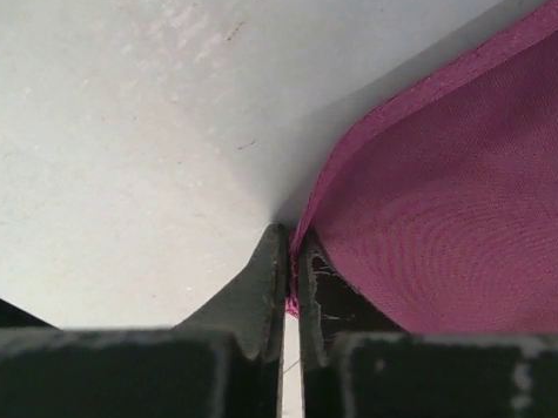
**dist pixel 33,196 to pixel 461,321 (meters)?**
roughly 0.145 m

**nearer the camera? pixel 103,314 or pixel 33,196**
pixel 33,196

**How far off is pixel 377,66 from pixel 103,314 (meters)?**
roughly 0.137 m

**How far away does pixel 461,321 sit from the point where this was shot (meters)?**
roughly 0.177 m

**Give an estimate of the distance between pixel 457,250 and pixel 356,167. In meters, please.**
roughly 0.046 m

